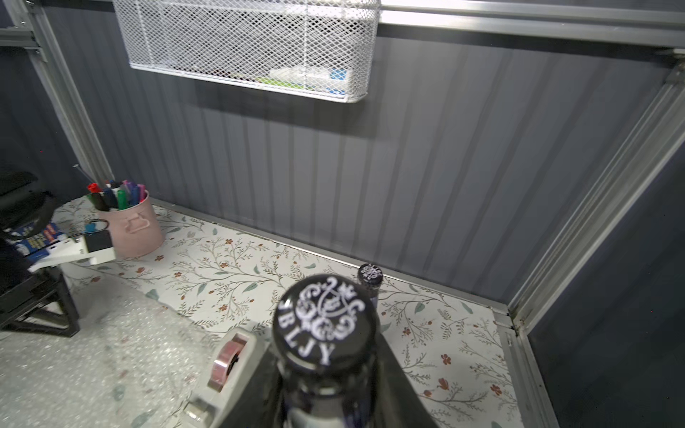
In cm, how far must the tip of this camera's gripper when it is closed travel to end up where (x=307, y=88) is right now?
31.5

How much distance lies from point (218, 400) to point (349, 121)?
1.461 ft

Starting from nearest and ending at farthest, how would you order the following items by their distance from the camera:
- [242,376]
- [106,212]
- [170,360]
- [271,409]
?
1. [271,409]
2. [242,376]
3. [170,360]
4. [106,212]

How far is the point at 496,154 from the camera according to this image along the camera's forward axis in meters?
0.393

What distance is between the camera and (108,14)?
512mm

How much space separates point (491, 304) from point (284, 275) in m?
0.448

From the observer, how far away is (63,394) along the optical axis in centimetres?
32.9

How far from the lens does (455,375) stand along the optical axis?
39.0 cm

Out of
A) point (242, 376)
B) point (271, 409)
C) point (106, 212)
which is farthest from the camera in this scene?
point (106, 212)

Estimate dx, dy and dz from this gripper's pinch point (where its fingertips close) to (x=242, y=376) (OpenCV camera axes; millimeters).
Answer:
(-125, 166, 240)

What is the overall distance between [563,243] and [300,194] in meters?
0.507

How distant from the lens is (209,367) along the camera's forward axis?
0.342m

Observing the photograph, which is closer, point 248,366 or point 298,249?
point 248,366

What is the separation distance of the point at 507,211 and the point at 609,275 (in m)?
0.150

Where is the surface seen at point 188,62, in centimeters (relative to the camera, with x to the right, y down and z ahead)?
(-21.9, -21.0, 36.8)

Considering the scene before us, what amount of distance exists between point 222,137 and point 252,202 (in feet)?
0.521

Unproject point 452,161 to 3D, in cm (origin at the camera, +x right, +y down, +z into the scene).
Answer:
(21.0, -7.9, 42.0)

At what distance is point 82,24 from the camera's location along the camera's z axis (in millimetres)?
543

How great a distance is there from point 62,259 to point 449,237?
2.117ft

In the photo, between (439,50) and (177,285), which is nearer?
(439,50)

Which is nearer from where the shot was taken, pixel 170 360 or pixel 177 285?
pixel 170 360

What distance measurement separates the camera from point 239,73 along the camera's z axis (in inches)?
13.91

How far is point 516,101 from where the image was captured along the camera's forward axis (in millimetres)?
353

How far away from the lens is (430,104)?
1.284 feet

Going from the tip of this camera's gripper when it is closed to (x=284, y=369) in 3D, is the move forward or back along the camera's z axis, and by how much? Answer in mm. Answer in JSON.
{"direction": "back", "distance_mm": 33}

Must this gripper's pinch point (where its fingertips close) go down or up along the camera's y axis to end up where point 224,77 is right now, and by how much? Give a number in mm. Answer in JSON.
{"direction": "up", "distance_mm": 237}

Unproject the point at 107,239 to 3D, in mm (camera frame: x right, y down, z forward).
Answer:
(-361, 45, 387)
